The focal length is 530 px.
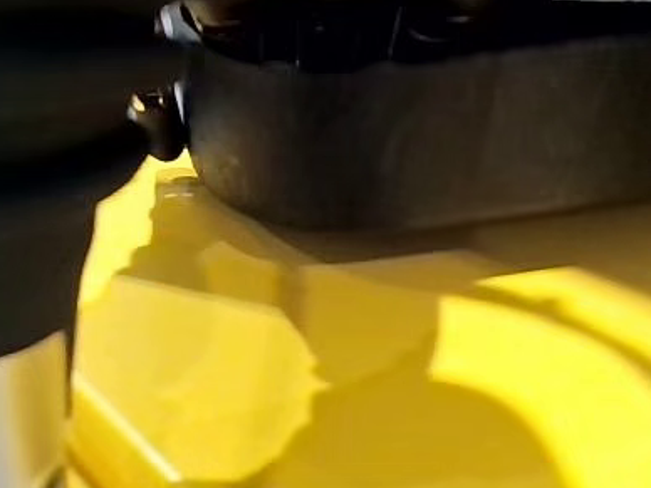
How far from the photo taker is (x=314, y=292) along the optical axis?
128mm

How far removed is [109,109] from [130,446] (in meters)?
0.06

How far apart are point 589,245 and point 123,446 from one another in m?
0.13

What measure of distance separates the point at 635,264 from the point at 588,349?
0.132 ft

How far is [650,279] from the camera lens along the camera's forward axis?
13.8 cm

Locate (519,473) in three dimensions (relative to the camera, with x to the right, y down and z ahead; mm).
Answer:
(32, 39, 91)

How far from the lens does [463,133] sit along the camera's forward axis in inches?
5.94

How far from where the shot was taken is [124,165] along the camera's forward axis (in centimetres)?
6.9

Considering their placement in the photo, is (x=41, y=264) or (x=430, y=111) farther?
(x=430, y=111)

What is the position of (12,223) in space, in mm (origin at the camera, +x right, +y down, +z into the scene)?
(-46, -3, 77)

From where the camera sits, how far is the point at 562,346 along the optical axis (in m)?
0.12

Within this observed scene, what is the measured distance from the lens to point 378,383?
107 millimetres

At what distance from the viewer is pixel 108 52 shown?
70 mm

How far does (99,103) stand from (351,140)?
0.277 feet

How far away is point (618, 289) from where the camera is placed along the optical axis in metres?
0.13

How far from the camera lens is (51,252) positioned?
0.273 ft

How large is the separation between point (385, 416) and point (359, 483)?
0.049ft

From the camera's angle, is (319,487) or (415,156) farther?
(415,156)

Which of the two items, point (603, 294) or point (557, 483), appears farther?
point (603, 294)

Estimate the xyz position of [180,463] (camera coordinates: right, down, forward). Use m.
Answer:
(-0.026, 0.039, 0.092)
